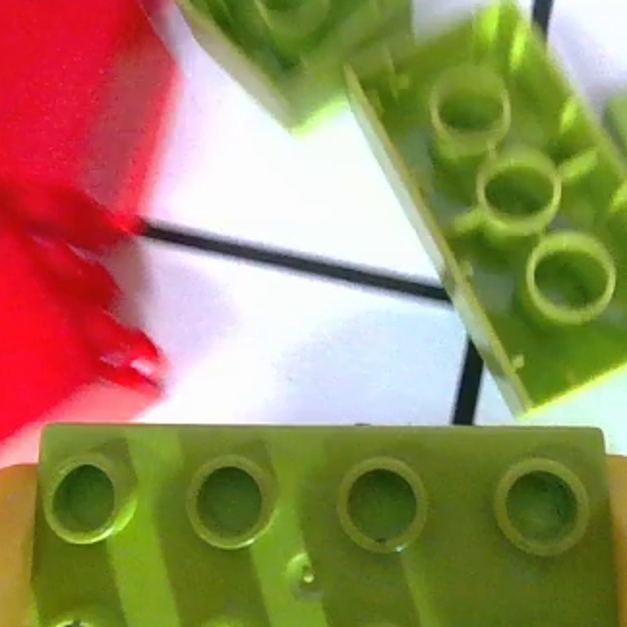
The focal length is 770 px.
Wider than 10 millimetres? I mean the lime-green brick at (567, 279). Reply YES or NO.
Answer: YES
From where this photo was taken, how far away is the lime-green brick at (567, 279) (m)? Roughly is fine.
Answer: 0.12 metres
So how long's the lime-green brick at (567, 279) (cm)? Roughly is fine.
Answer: 6 centimetres
